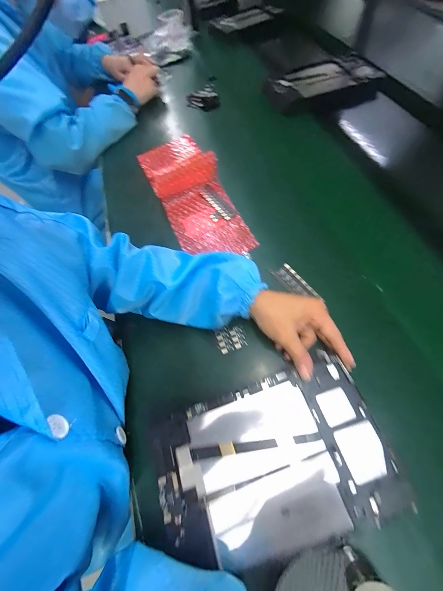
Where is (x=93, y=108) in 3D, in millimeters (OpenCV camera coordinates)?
(-301, -440, 559)

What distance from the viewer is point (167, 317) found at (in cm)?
32.4

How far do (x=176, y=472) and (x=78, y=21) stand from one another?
64.04 inches

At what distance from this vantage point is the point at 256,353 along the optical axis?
319 mm

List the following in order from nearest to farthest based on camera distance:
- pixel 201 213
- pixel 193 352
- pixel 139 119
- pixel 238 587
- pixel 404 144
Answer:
pixel 238 587
pixel 193 352
pixel 201 213
pixel 404 144
pixel 139 119

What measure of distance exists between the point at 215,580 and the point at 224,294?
9.84 inches

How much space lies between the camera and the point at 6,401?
15.5 cm

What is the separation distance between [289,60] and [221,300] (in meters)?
1.08

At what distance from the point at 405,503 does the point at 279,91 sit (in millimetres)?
786

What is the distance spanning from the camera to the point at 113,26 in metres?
0.87

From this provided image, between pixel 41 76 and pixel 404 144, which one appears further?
pixel 404 144

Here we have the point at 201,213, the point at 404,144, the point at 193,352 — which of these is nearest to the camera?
the point at 193,352

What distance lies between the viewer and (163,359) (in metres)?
0.34

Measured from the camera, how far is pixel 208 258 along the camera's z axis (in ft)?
1.01

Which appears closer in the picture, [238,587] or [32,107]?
[238,587]

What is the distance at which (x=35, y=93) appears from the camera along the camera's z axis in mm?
472

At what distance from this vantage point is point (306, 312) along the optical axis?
0.873 feet

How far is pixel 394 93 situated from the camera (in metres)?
0.55

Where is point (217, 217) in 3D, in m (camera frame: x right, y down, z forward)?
(-0.007, -0.142, 0.429)

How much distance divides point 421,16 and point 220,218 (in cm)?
100.1

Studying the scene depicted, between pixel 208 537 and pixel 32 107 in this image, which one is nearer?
pixel 208 537

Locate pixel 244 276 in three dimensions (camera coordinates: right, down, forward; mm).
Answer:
(28, -24, 296)

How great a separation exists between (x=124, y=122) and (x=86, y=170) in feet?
0.49
